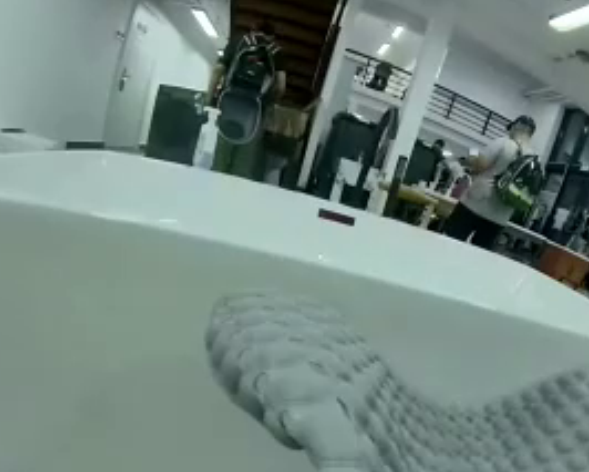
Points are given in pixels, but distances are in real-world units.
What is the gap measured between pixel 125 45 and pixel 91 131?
122.3cm

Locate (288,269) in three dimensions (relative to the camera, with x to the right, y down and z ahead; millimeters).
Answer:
(-6, 31, 319)

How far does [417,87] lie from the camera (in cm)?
335.1

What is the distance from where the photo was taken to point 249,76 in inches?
98.67

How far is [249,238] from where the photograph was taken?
12.71 inches

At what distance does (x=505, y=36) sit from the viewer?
3197 mm

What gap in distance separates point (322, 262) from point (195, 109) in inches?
145.31

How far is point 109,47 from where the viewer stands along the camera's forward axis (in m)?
3.931

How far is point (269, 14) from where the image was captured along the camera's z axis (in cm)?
396.0

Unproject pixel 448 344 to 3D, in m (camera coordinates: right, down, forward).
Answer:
(0.167, 0.115, 0.324)

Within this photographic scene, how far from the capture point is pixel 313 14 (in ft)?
12.657

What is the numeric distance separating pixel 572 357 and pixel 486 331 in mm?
159

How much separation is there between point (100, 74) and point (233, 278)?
478.9 cm

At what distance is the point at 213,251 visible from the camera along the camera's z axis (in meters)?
0.318

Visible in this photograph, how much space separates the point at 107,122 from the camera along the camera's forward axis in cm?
436.4

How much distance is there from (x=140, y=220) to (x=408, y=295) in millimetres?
271

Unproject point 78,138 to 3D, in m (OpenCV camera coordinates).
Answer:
(-2.583, -1.244, 3.867)
